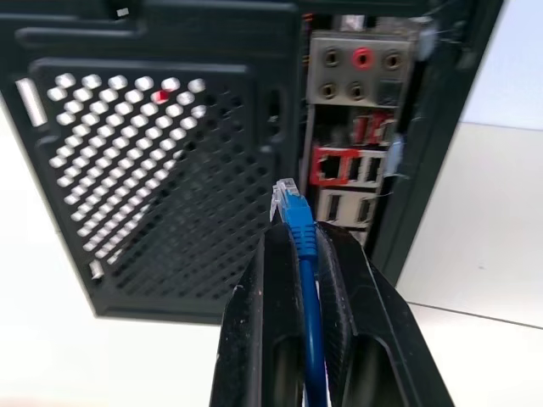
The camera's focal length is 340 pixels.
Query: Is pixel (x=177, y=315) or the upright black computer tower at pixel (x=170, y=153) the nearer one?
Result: the upright black computer tower at pixel (x=170, y=153)
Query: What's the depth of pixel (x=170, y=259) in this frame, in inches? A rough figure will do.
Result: 7 in
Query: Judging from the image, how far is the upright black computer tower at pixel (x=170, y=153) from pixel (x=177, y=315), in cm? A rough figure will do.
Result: 12 cm
